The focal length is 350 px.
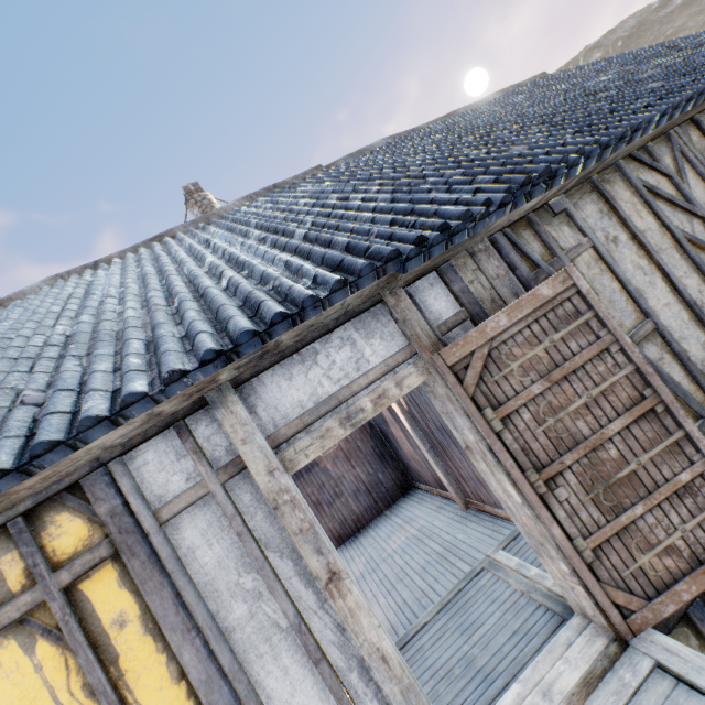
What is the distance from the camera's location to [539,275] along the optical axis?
292 cm

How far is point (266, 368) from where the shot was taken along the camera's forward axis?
230 centimetres

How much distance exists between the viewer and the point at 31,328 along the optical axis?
319 cm

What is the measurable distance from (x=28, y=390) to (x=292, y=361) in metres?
1.46

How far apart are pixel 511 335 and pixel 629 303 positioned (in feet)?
4.84

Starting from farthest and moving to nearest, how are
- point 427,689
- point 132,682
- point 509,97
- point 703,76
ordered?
point 509,97
point 703,76
point 427,689
point 132,682

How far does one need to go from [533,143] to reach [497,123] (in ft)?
5.77

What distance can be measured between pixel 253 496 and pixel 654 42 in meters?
104

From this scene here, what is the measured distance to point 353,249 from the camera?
2.28m

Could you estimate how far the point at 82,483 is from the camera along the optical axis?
1.97 m

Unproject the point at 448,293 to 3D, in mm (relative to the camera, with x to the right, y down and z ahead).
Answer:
(752, -460, 2752)

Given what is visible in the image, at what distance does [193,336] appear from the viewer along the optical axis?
188cm

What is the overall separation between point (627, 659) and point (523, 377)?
71.7 inches

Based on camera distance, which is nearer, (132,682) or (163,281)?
(132,682)

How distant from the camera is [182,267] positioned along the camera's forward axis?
3424mm

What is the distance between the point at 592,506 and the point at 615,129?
9.33ft

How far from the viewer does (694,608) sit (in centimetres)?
245

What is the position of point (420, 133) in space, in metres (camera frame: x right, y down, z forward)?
(1.15, -3.71, 5.98)

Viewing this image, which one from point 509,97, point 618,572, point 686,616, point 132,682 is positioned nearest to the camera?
point 132,682

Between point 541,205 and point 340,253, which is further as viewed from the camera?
point 541,205

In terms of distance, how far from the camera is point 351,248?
7.53ft

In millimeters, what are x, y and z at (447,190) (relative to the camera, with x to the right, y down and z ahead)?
(715, -1219, 2645)

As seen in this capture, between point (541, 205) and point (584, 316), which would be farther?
point (541, 205)
